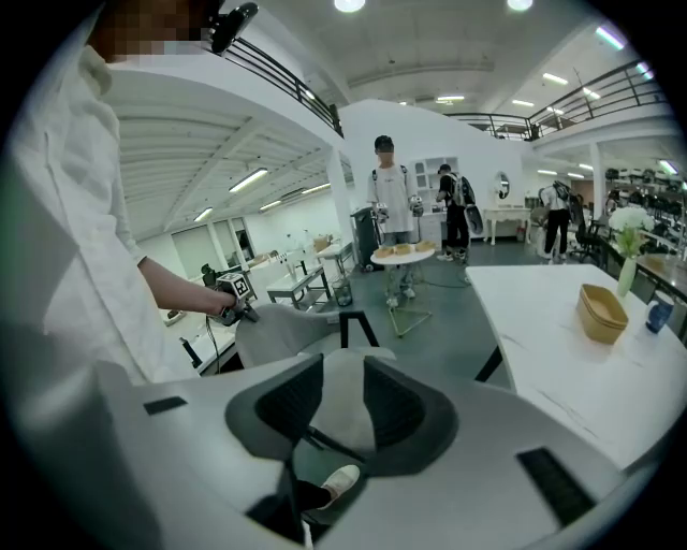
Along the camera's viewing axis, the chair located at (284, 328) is 2.1ft out.
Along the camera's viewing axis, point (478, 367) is 2.6ft out.
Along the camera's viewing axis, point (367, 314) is 5.5ft out.
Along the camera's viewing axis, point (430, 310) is 4.8ft out.
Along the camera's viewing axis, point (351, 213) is 9.5ft out.
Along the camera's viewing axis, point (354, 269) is 10.0ft out.
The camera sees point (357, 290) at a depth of 7.3ft.
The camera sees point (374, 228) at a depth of 8.1ft.
